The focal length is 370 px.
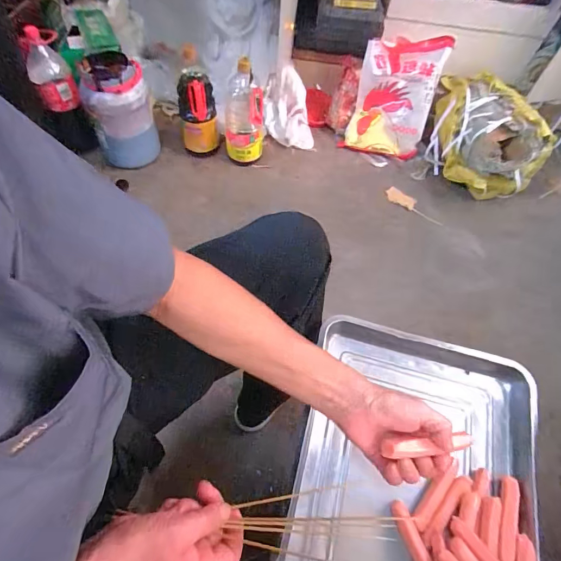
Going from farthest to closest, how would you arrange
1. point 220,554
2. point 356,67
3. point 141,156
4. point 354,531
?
1. point 356,67
2. point 141,156
3. point 354,531
4. point 220,554

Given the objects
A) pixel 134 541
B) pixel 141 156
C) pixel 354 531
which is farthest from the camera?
pixel 141 156

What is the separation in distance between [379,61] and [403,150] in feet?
0.866

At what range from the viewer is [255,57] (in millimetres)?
1200

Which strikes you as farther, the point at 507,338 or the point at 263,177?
the point at 263,177

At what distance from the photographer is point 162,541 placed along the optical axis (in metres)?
0.293

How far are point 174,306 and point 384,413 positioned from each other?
0.782ft

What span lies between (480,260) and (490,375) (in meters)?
0.492

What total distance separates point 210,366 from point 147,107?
80.5 cm

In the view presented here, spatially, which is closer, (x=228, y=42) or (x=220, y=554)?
(x=220, y=554)

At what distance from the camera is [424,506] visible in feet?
1.594

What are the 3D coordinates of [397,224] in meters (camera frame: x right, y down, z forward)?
(0.335, -0.157, 1.081)

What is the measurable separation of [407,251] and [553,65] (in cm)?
72.4

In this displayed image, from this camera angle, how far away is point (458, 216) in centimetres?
109.3

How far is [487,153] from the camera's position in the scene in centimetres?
104.8

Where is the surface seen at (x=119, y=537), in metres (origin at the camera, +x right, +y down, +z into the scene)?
(-0.136, 0.218, 0.291)

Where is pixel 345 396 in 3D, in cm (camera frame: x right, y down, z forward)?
(6.7, 12.2, 37.6)

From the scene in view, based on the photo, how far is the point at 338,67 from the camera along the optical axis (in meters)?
1.214

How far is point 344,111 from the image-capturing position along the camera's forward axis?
4.053ft

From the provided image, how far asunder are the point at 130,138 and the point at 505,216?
106.6 cm

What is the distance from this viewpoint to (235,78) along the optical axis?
1033 millimetres

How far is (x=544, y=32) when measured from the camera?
1.101m

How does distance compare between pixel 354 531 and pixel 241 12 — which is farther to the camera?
pixel 241 12
